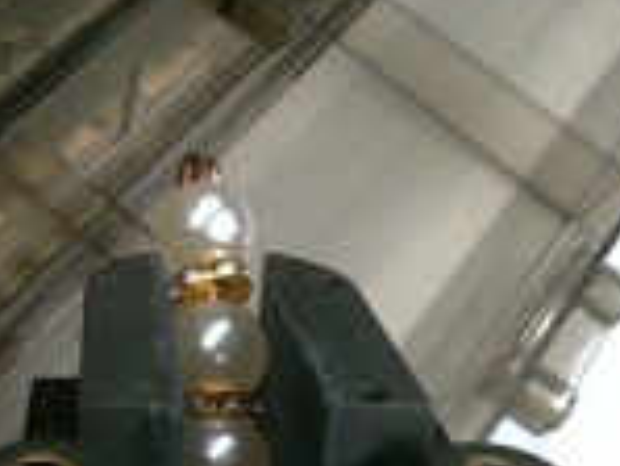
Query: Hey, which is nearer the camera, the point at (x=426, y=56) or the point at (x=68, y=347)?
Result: The point at (x=68, y=347).
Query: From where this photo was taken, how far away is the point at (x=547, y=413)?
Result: About 0.150 m.
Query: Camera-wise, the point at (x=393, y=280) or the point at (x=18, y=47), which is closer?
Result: The point at (x=18, y=47).
